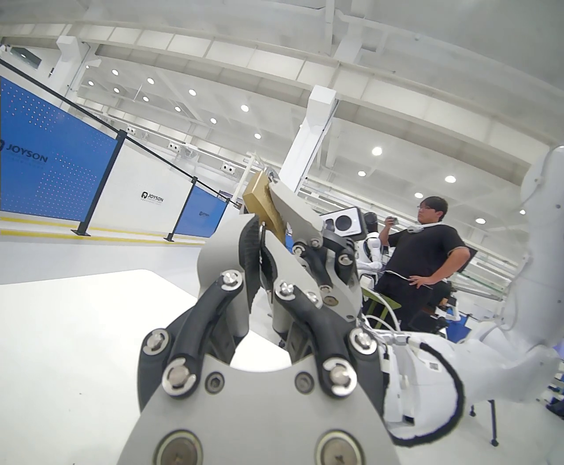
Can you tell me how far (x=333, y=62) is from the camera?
636.8 centimetres

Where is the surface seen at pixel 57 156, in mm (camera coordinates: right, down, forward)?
(-1774, -662, 1662)

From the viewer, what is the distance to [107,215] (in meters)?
2.343

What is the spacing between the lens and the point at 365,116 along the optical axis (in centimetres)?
679.1

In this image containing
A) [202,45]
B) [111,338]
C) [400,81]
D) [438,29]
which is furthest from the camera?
[202,45]

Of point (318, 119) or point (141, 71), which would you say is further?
point (141, 71)

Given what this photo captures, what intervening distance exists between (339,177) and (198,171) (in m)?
5.818

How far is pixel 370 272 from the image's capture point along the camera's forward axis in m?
2.172

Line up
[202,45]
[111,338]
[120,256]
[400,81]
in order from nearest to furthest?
1. [111,338]
2. [120,256]
3. [400,81]
4. [202,45]

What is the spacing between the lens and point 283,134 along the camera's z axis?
874.0 cm

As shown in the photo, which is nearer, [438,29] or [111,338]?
[111,338]

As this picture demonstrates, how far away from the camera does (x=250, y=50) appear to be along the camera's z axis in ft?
22.656

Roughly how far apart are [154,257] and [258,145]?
25.336 ft

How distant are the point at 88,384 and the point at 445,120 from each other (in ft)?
27.139

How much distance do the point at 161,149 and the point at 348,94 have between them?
7327 mm

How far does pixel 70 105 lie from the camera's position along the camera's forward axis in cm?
171.8

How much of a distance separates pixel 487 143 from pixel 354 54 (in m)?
4.623

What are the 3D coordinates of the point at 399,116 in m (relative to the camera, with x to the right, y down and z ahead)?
(3.942, -3.536, 6.033)

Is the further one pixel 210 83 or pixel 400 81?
pixel 210 83

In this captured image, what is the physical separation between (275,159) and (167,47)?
578.7cm

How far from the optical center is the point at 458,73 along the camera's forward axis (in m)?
5.341

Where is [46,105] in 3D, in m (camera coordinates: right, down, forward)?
(-1.682, -0.992, 1.442)

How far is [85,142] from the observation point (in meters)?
1.823
